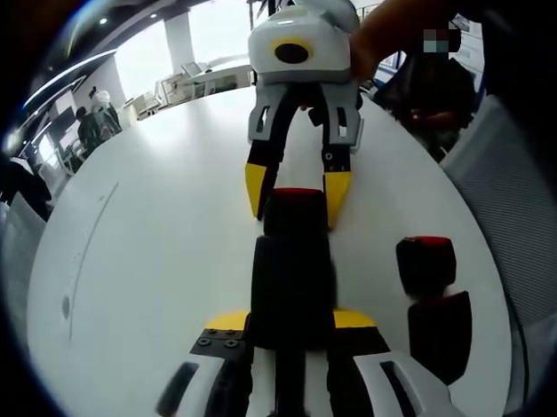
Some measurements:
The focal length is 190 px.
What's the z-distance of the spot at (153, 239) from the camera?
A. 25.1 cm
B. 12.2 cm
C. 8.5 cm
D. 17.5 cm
D.
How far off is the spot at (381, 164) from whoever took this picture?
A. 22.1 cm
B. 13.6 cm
A.
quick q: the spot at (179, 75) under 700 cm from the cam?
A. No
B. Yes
B.
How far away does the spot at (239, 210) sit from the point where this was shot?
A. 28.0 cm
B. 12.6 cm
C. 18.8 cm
C.
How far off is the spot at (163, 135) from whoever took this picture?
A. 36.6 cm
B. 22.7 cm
A.
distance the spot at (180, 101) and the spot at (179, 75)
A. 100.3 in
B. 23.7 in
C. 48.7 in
B.
